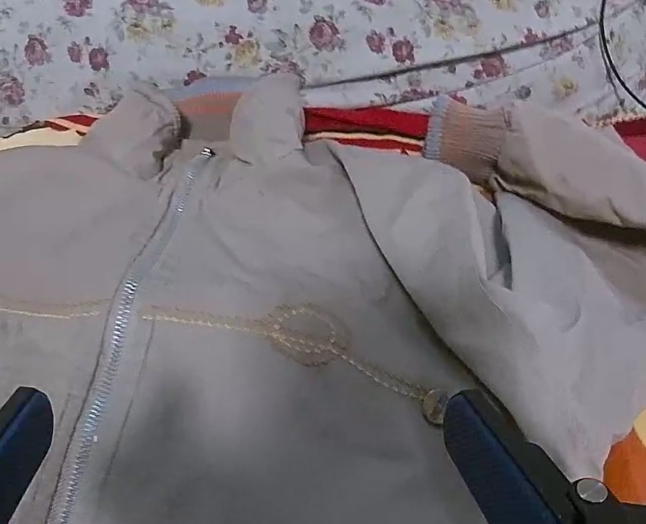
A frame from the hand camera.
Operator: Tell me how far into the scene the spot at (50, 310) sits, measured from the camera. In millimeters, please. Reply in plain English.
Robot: About 196 millimetres from the camera.
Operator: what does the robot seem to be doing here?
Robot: folding a jacket
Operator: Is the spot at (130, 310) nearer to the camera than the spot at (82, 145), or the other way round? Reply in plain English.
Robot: It looks like the spot at (130, 310) is nearer.
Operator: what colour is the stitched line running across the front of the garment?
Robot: it's a yellowish gold.
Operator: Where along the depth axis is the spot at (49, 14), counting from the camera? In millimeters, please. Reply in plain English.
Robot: Estimated at 319 millimetres.
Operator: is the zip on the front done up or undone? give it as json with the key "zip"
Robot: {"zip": "done up"}
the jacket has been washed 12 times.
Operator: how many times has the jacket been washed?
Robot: the jacket has been washed 12 times.
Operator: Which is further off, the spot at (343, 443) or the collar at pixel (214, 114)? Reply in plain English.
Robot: The collar at pixel (214, 114), by depth.
